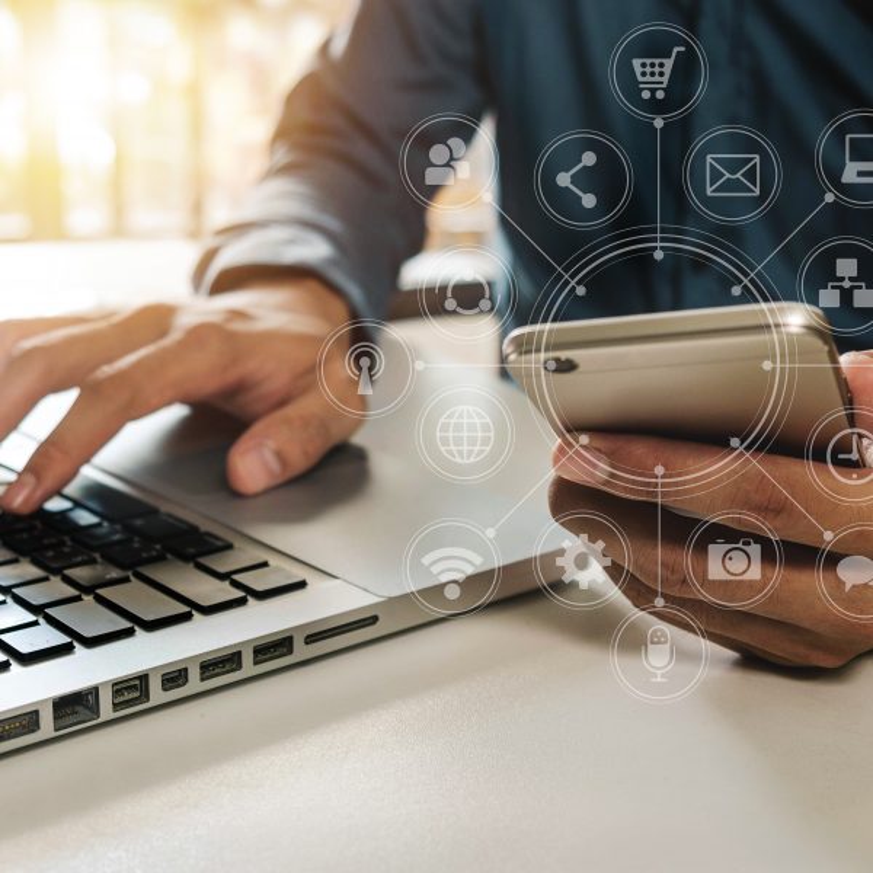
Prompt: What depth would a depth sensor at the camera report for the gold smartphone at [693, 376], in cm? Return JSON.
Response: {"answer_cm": 57.1}

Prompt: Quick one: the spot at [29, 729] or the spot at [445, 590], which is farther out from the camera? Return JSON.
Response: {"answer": "spot at [445, 590]"}

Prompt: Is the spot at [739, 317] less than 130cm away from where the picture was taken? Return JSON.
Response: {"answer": true}

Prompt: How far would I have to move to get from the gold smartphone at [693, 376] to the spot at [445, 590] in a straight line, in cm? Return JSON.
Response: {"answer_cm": 16.4}

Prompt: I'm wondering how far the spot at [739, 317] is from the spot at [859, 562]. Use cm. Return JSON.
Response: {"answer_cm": 13.0}

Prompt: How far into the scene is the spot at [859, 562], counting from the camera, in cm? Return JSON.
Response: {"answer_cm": 62.6}

